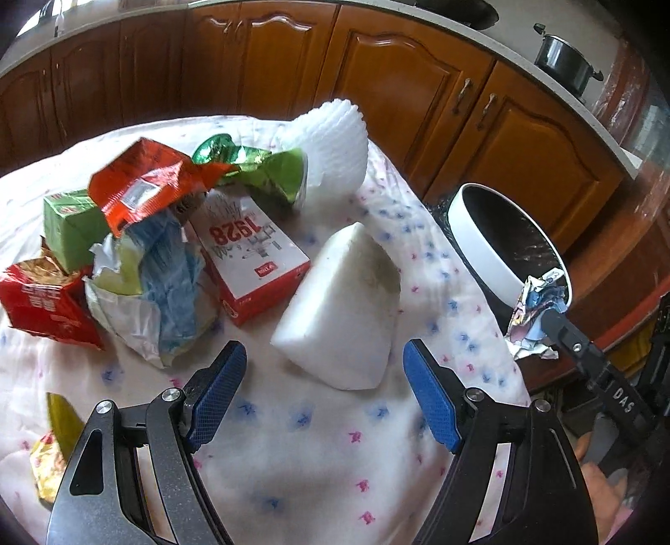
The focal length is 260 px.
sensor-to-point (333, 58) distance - 21.8 inches
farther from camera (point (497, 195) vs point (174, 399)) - Point (497, 195)
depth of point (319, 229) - 7.5 inches
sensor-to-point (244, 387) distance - 4.5 inches
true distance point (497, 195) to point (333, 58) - 24.4 inches
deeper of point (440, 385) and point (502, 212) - Point (502, 212)
